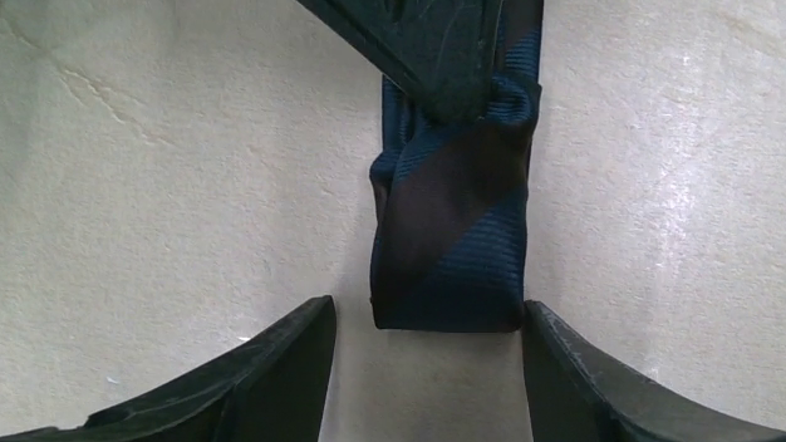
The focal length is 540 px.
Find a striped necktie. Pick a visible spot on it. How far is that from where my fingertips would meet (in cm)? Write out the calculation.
Where the fingertips would meet: at (427, 312), depth ≈ 14.8 cm
Striped necktie: at (448, 173), depth ≈ 12.4 cm
Forward = object depth − fingertip depth = 12.4 − 14.8 = -2.4 cm
Right of the fingertips ≈ 0.6 cm
Down from the fingertips ≈ -3.6 cm
Distance = √(forward² + right² + down²) = √((-2.4)² + 0.6² + (-3.6)²) = 4.4 cm
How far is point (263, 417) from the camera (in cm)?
9.2
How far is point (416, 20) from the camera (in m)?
0.11
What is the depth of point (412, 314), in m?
0.13
